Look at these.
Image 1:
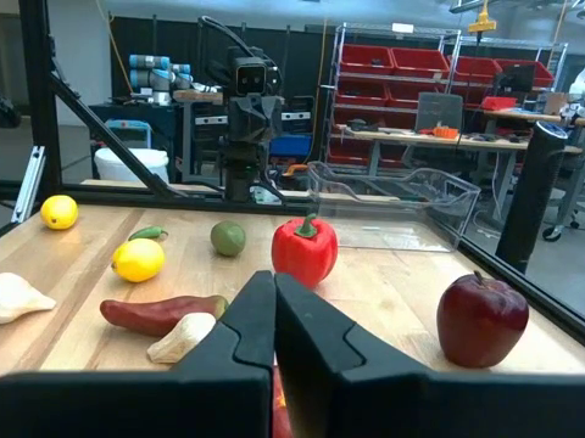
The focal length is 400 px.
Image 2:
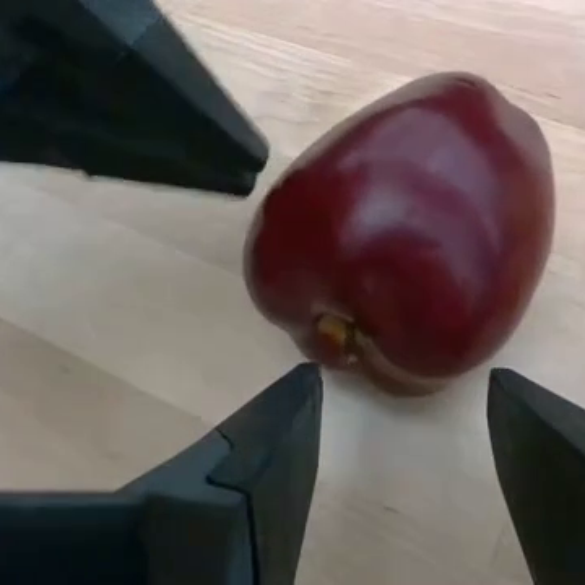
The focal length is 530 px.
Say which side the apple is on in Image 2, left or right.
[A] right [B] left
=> [A] right
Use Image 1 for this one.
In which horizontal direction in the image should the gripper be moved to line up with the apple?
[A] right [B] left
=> [A] right
